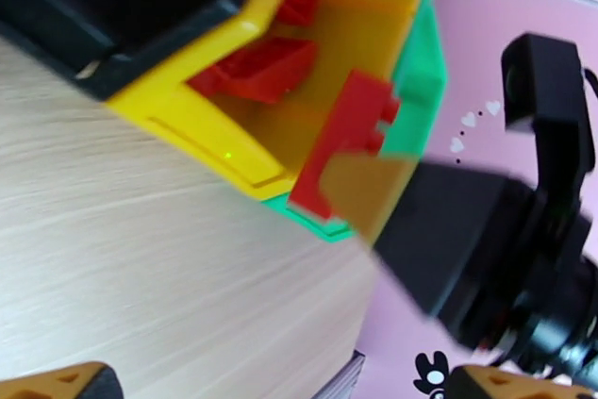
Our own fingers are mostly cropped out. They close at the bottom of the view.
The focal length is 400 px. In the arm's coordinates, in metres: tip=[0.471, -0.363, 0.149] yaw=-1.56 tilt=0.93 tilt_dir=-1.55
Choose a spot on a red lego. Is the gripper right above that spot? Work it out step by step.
Red lego: at (298, 8)
Where the gripper would land: (50, 222)
Error right in the picture ≈ 0.157 m
Error up in the picture ≈ 0.085 m
Picture right, in the arm's axes = (cos(yaw), sin(yaw)) = (cos(-1.56), sin(-1.56)) = (0.011, -1.000)
Picture up, in the arm's axes = (-sin(yaw), cos(yaw)) = (1.000, 0.011)
Move = error right * picture right + error up * picture up = 0.157 * (0.011, -1.000) + 0.085 * (1.000, 0.011) = (0.087, -0.156) m
New position = tip + move = (0.471, -0.363) + (0.087, -0.156) = (0.558, -0.519) m
Length of the move = sqrt(0.087^2 + (-0.156)^2) = 0.179 m
Lined up (within 0.02 m)? 0.179 >= 0.02, so no
